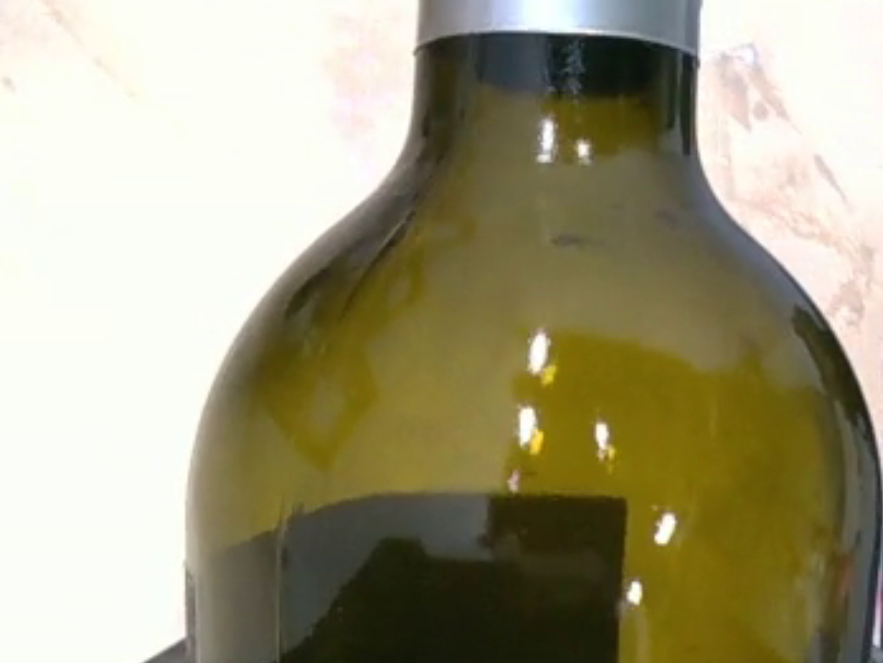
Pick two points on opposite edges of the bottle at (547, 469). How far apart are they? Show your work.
True size: about 6.6 cm
Endpoints: (194, 469), (876, 469)
Apparent size = 876 - 194 = 682 px
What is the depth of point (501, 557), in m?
0.089
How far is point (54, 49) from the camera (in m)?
0.250
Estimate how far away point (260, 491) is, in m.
0.096
